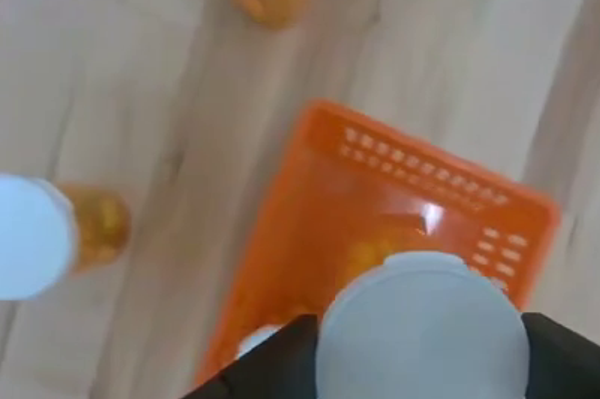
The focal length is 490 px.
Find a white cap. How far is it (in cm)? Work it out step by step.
Location: (3, 233)
Opposite edges: (5, 175), (5, 299)
Span in pixels = 299 - 175 = 124 px
True span ≈ 4.4 cm
Distance from the camera = focal length · true span / span in pixels = 490 · 4.4 / 124 = 17.4 cm
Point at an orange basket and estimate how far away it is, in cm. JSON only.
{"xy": [365, 180], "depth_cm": 24.3}
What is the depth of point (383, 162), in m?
0.22
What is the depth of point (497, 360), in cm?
9.8
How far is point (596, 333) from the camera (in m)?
0.27
